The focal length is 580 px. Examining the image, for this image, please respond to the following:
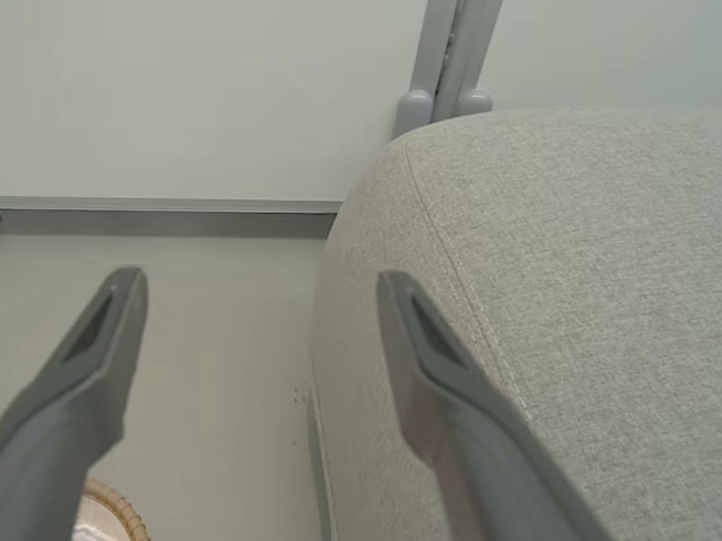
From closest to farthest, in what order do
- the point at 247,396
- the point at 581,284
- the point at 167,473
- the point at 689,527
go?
the point at 689,527 → the point at 581,284 → the point at 167,473 → the point at 247,396

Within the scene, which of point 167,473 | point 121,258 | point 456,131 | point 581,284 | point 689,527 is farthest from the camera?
point 121,258

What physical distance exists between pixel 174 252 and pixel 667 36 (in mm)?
604

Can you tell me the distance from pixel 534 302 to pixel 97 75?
510 millimetres

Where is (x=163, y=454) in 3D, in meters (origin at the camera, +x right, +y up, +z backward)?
(-0.179, -0.170, -0.516)

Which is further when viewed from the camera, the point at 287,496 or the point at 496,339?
the point at 287,496

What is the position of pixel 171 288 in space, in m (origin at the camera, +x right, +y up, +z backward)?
(-0.221, -0.023, -0.658)

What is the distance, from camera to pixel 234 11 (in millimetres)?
562

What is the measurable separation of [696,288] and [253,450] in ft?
1.266

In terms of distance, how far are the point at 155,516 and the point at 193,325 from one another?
0.695ft

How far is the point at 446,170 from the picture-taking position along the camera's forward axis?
0.354 m

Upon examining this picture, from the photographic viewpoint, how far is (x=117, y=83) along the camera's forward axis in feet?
1.902

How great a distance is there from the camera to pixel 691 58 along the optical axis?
0.701 metres

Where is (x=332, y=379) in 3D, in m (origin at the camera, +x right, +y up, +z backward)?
(-0.020, -0.074, -0.400)

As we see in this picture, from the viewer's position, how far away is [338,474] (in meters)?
0.381

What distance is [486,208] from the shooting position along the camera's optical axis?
0.323 metres

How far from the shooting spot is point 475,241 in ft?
1.015

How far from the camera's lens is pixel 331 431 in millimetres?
395

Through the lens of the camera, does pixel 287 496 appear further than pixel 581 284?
Yes

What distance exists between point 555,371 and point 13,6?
57.3cm

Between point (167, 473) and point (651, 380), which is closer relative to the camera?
point (651, 380)

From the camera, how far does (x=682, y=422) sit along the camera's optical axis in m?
0.232

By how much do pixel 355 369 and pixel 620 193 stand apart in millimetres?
168
